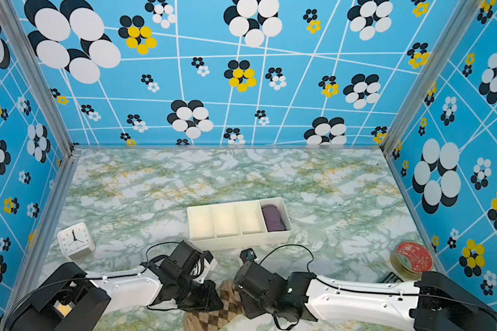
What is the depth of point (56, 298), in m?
0.508
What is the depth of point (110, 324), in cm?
83.9
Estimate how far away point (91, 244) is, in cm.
96.7
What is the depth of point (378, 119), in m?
1.164
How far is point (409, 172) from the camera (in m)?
1.152
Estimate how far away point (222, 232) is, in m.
0.997
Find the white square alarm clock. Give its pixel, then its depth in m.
(76, 241), 0.951 m
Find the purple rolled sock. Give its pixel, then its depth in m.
(273, 218), 0.970 m
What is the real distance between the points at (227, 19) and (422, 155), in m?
0.745
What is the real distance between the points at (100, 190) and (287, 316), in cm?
73.3
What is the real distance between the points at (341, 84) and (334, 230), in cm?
46.6
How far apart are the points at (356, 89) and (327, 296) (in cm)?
76.4
